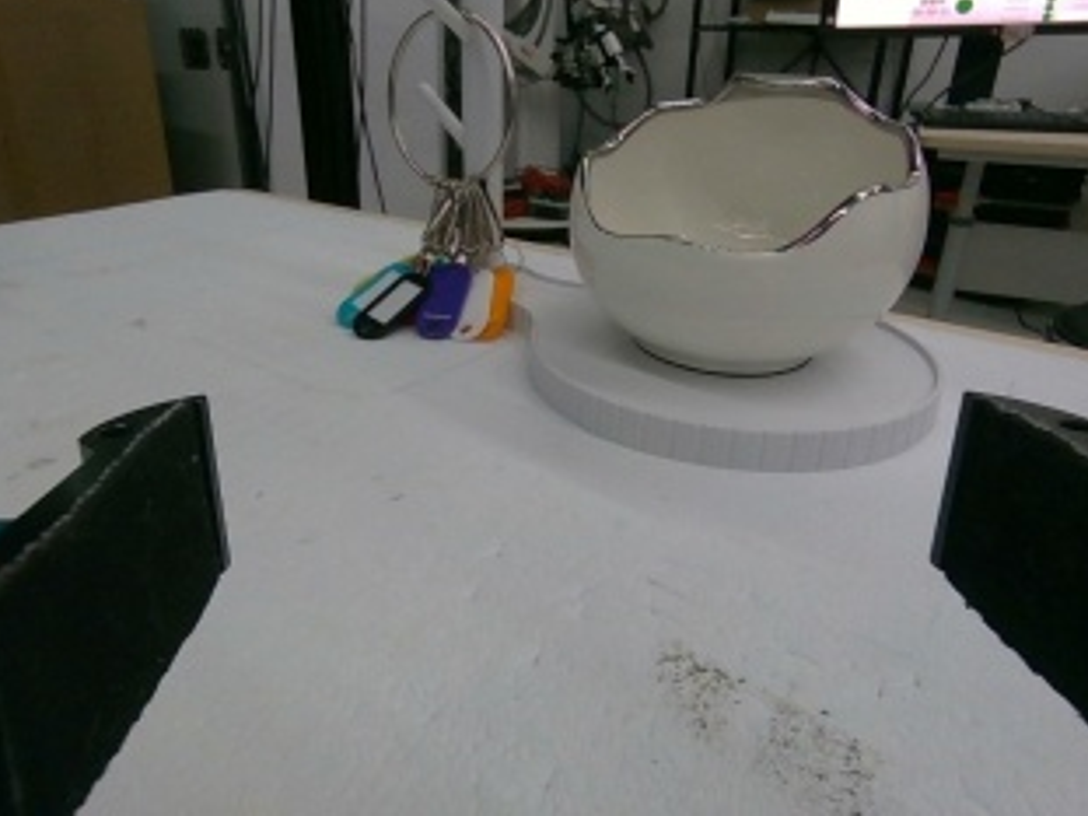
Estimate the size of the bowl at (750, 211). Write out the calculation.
Actual span ≈ 12.2 cm
Edge pixels: (590, 288), (921, 164)
Apparent span = sqrt((921 - 590)^2 + (288 - 164)^2) = 353 px
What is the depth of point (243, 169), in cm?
156.3
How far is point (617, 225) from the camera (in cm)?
30.7
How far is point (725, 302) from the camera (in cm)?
25.8
